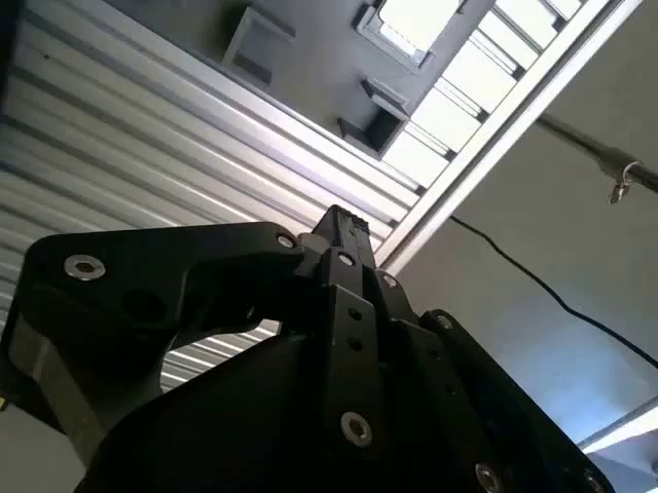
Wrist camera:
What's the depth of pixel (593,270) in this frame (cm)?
158.8 centimeters.

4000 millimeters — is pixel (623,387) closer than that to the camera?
Yes.

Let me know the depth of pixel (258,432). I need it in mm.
64 millimeters.

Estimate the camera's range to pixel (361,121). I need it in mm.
319 millimeters.

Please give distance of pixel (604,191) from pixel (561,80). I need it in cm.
129.9 centimeters.

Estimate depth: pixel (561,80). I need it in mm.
319 millimeters.

